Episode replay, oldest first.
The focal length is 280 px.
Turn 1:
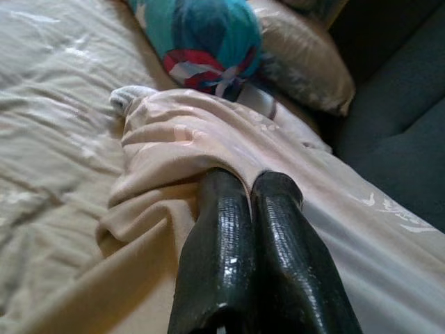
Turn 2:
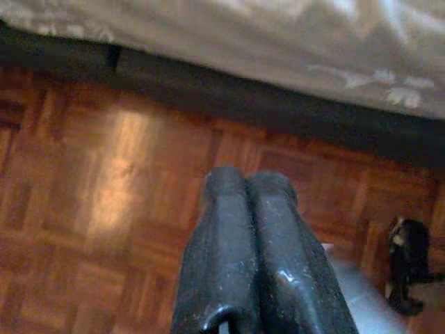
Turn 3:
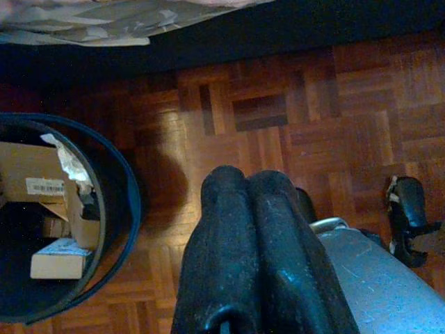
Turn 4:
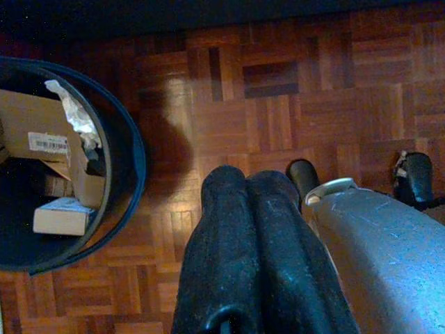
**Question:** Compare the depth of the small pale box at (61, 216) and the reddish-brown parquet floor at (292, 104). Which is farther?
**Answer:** the reddish-brown parquet floor

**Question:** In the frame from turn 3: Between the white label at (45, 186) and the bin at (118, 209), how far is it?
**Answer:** 18.5 cm

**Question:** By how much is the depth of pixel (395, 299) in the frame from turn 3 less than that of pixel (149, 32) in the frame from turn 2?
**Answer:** 23.6 cm

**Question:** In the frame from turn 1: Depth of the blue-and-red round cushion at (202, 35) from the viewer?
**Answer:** 49.5 cm

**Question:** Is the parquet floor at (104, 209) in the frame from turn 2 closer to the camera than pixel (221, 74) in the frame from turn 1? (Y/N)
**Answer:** N

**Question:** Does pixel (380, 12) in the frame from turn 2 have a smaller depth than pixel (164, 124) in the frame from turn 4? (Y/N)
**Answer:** Y

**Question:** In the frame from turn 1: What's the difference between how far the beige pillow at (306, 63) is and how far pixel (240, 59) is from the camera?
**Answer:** 19.1 cm

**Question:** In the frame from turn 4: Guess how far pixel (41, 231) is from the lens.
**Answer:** 46.5 cm

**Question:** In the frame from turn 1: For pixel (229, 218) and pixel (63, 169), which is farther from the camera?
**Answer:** pixel (63, 169)

